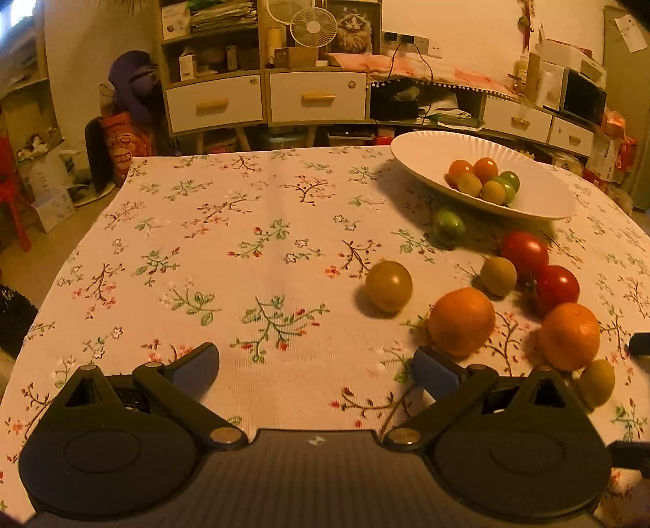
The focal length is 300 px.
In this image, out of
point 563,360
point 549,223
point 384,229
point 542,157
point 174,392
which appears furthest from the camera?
point 542,157

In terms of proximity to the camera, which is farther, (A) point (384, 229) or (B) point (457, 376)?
(A) point (384, 229)

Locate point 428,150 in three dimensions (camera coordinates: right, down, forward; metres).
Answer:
(0.132, -0.149, 0.314)

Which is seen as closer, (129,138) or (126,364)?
(126,364)

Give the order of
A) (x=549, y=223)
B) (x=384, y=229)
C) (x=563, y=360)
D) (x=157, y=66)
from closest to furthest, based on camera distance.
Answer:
1. (x=563, y=360)
2. (x=384, y=229)
3. (x=549, y=223)
4. (x=157, y=66)

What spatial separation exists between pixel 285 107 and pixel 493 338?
1.091 m

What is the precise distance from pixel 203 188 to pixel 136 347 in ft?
0.655

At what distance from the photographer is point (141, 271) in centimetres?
20.0

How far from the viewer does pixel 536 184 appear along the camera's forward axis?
0.887ft

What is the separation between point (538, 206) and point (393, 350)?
0.237 meters

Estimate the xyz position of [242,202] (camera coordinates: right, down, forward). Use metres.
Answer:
(-0.067, -0.069, 0.266)

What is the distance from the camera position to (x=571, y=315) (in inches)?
4.92

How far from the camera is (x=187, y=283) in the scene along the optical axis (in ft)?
0.625

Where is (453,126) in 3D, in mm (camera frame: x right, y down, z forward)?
(565, -626, 1042)

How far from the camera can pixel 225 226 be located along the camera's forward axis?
23.8 cm

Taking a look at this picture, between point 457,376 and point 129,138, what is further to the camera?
point 129,138

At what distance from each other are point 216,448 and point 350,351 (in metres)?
0.106

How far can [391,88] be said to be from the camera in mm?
962

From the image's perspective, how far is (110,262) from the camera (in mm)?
208

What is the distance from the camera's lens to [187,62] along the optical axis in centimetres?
82.9

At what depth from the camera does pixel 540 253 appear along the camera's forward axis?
17.1 centimetres

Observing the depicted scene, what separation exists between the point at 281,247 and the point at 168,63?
113.1 cm

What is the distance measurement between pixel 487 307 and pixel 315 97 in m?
1.082
